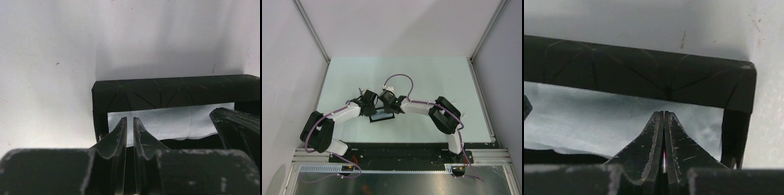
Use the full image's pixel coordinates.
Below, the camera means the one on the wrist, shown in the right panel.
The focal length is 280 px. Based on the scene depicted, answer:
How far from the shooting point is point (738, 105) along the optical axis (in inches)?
5.06

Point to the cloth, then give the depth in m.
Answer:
(591, 117), 0.169 m

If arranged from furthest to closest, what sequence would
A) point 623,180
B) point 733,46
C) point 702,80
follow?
point 733,46 > point 702,80 > point 623,180

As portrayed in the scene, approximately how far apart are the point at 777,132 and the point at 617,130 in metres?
0.09

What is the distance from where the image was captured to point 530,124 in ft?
0.58

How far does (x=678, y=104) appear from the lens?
0.15 metres

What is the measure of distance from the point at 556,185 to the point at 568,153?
15.4 centimetres

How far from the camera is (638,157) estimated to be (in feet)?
0.29

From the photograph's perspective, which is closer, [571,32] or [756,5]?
[756,5]

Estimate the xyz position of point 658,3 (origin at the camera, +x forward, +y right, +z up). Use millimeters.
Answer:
(149, 2, 50)

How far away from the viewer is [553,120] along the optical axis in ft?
0.57

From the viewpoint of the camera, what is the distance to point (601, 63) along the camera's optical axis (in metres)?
0.14

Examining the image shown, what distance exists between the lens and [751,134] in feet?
0.52

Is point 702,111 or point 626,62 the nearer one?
point 626,62

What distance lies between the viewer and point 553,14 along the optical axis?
16.5 cm

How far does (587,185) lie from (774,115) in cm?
14.0

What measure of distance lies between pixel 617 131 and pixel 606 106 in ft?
0.05

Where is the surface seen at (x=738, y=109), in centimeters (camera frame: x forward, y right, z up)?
(12.9, 3.9, -0.5)
